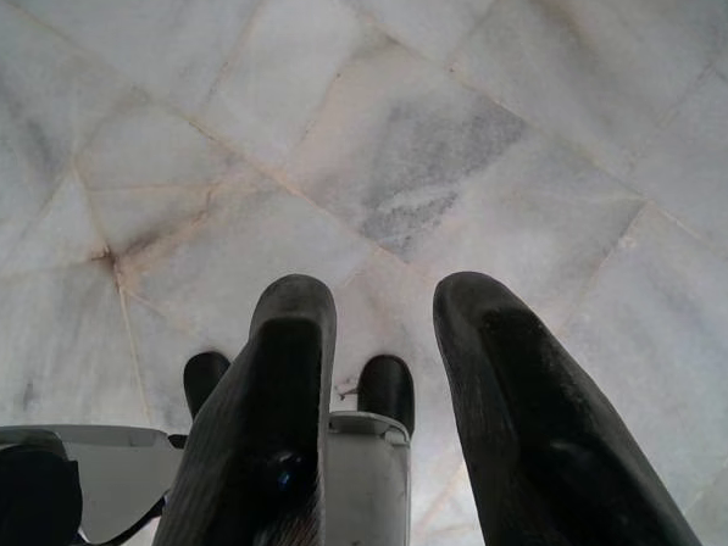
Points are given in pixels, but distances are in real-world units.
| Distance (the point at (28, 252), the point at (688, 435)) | 908 mm. |
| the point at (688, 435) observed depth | 618 mm. |
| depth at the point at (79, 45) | 707 mm. |
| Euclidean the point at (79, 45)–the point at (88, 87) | 65 mm. |
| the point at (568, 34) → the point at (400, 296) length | 423 mm. |
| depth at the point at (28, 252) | 683 mm. |
